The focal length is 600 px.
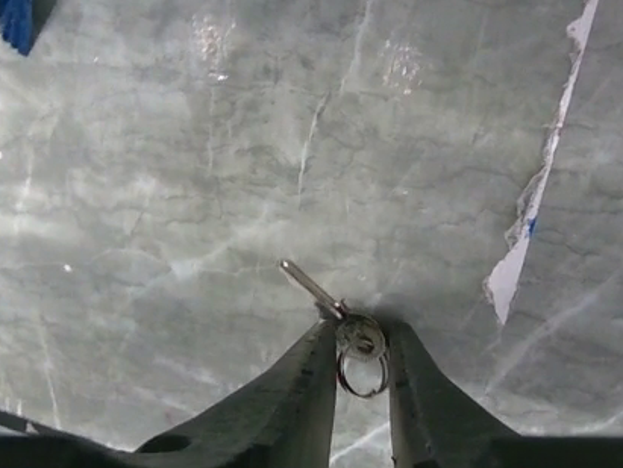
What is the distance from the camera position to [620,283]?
0.391ft

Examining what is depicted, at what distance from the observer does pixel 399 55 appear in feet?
0.380

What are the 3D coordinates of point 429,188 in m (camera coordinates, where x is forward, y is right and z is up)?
(0.126, 0.025, 0.010)

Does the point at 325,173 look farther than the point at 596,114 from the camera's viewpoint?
Yes

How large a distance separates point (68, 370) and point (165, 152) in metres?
0.102

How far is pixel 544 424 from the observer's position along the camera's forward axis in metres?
0.145

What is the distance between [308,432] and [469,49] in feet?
0.243

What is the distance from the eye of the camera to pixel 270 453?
0.069 metres

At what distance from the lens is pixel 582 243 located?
0.389ft

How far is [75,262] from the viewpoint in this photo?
7.16 inches

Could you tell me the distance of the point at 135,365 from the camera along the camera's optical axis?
0.196m

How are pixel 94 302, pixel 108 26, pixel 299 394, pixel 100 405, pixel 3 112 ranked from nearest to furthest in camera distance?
1. pixel 299 394
2. pixel 108 26
3. pixel 3 112
4. pixel 94 302
5. pixel 100 405

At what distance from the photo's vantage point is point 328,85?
12.5 cm

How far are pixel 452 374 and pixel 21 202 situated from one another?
0.420 ft

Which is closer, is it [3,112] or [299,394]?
[299,394]

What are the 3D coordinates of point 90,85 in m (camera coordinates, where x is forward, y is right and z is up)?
(0.148, -0.052, 0.035)

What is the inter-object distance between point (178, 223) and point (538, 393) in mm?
101

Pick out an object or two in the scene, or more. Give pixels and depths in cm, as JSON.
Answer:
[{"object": "key", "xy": [353, 333], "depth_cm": 15.2}]
